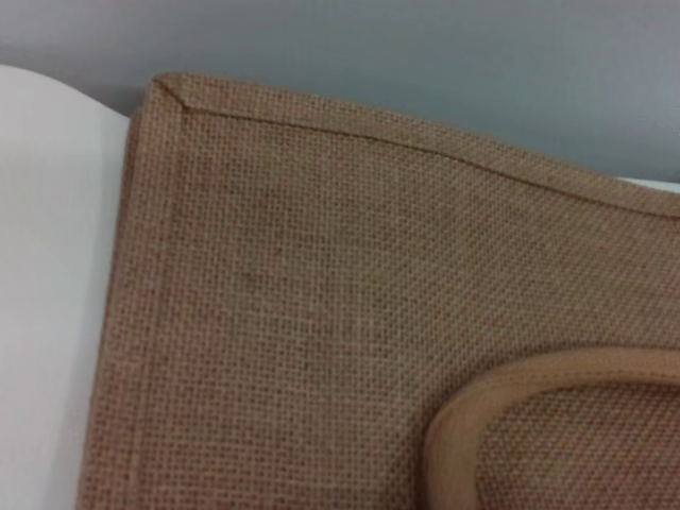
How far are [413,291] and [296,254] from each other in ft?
0.14

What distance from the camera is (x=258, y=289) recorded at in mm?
216

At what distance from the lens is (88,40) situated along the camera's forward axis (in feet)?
0.79

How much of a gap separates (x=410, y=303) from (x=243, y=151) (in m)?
0.08

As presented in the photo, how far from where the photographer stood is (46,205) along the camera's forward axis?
0.721 feet

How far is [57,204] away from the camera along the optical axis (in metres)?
0.22

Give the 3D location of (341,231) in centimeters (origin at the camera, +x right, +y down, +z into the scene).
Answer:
(0.3, -1.0, 23.0)

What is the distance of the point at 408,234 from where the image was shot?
23.7 centimetres

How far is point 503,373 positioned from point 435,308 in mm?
32

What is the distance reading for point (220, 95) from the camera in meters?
0.23

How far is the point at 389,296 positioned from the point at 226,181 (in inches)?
2.75

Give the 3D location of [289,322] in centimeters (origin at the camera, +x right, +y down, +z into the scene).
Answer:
(-1.4, 2.2, 21.5)

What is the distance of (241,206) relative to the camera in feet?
0.74

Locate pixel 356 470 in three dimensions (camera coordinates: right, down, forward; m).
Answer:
(0.007, 0.067, 0.204)

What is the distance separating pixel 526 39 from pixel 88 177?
0.17 metres

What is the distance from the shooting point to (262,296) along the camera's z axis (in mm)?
216

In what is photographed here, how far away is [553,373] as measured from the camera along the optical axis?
227mm

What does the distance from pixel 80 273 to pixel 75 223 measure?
1.8cm
